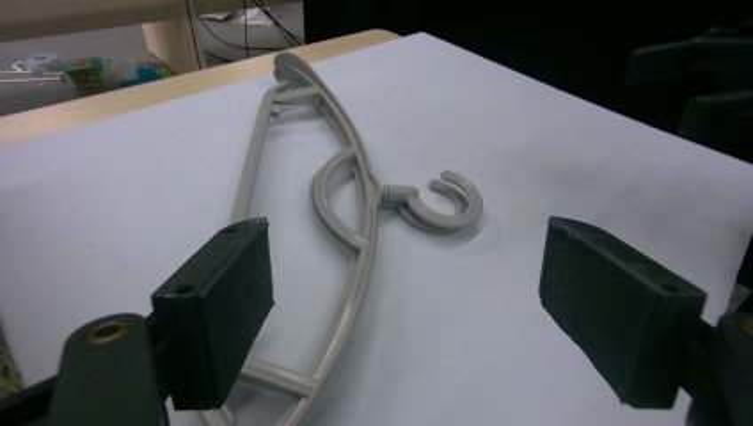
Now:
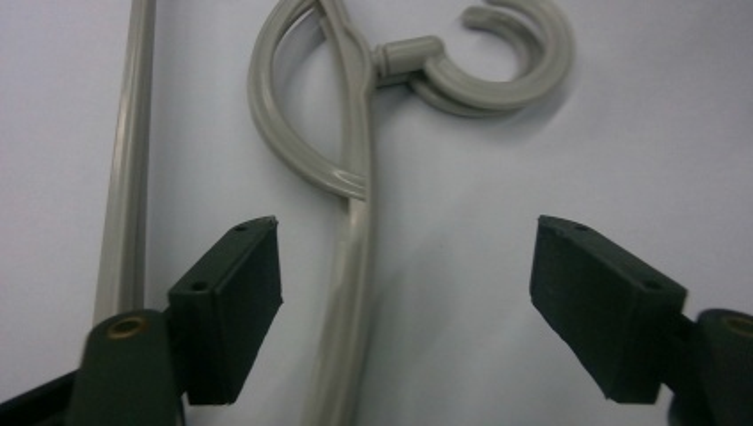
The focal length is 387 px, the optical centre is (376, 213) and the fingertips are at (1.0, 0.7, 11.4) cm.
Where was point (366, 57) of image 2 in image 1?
[378, 188]
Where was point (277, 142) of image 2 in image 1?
[324, 216]
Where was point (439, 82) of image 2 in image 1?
[414, 209]
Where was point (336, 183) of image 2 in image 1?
[354, 240]
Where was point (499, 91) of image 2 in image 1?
[445, 218]
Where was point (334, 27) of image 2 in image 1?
[362, 172]
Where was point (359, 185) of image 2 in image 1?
[367, 244]
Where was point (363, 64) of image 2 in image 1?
[375, 192]
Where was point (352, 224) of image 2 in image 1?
[359, 263]
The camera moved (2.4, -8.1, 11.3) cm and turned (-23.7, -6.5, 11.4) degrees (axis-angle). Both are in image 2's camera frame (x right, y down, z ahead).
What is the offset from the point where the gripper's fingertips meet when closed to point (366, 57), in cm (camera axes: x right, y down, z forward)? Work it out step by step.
Same point in image 1: (378, 188)
Lens distortion: small
Corrected for the turn = (378, 188) rotated by (23.7, 6.5, -11.4) degrees = (402, 8)
Shift in y = 8 - 57 = -49 px
Pixels from centre = 8 - 213 = -205 px
Depth = (focal length * move down - pixels from centre * move ahead) / shift = (387 * (-8.1) - (-205) * 11.3) / (-49) = (-3134.7 - (-2316.5)) / (-49) = -818.2 / (-49) = 16.7 cm
Right of the camera = (x - centre x) * depth / focal length = (366 - 376) * 16.7 / 387 = -0.4 cm
Down from the camera = (y - centre y) * depth / focal length = (57 - 213) * 16.7 / 387 = -6.7 cm
Offset = (right, down, depth) - fingertips = (-0.4, -6.7, 16.7) - (1.0, 0.7, 11.4) = (-1.4, -7.4, 5.3) cm
Would closing now pinch that exact spot? no
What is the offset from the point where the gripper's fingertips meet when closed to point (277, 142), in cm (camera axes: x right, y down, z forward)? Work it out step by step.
Same point in image 1: (324, 216)
Lens distortion: small
Corrected for the turn = (324, 216) rotated by (23.7, 6.5, -11.4) degrees = (351, 55)
Shift in y = 55 - 142 = -87 px
Pixels from centre = 55 - 213 = -158 px
Depth = (focal length * move down - pixels from centre * move ahead) / shift = (387 * (-8.1) - (-158) * 11.3) / (-87) = (-3134.7 - (-1785.4)) / (-87) = -1349.3 / (-87) = 15.5 cm
Right of the camera = (x - centre x) * depth / focal length = (277 - 376) * 15.5 / 387 = -4.0 cm
Down from the camera = (y - centre y) * depth / focal length = (142 - 213) * 15.5 / 387 = -2.8 cm
Offset = (right, down, depth) - fingertips = (-4.0, -2.8, 15.5) - (1.0, 0.7, 11.4) = (-5.0, -3.5, 4.1) cm
Would closing now pinch that exact spot? no
